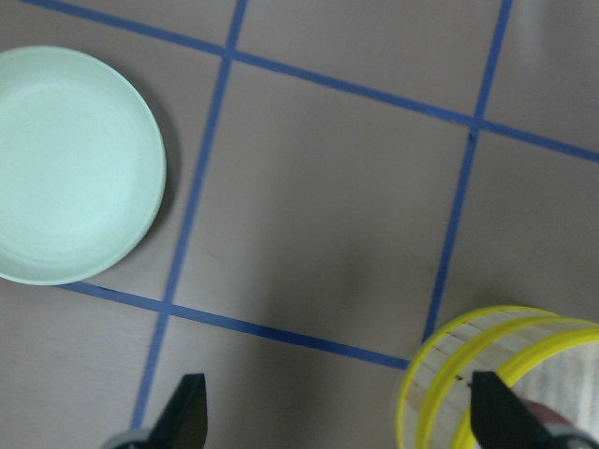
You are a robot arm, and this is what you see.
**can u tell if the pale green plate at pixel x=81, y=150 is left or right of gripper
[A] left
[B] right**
[A] left

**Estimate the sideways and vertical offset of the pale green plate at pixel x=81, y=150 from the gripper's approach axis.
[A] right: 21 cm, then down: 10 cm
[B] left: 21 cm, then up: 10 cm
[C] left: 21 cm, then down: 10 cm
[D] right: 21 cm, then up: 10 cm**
[B] left: 21 cm, then up: 10 cm

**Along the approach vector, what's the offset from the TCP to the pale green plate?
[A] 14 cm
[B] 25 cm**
[B] 25 cm

